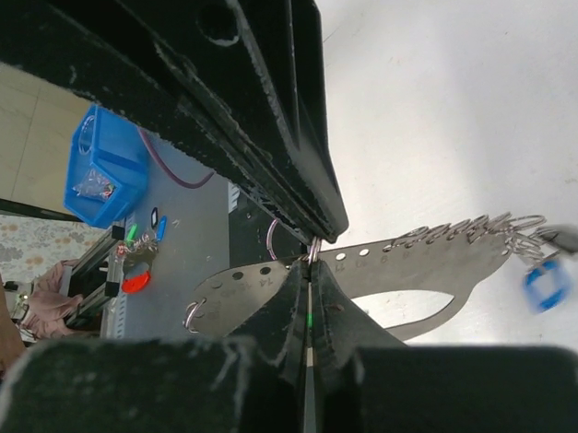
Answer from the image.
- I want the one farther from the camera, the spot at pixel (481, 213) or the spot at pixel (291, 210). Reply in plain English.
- Given the spot at pixel (481, 213) and the spot at pixel (291, 210), the farther one from the lens is the spot at pixel (481, 213).
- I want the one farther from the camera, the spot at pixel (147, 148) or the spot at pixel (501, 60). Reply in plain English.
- Given the spot at pixel (147, 148) and the spot at pixel (501, 60), the farther one from the lens is the spot at pixel (147, 148).
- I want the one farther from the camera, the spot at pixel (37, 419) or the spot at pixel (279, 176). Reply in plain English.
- Given the spot at pixel (37, 419) and the spot at pixel (279, 176), the farther one from the lens is the spot at pixel (279, 176).
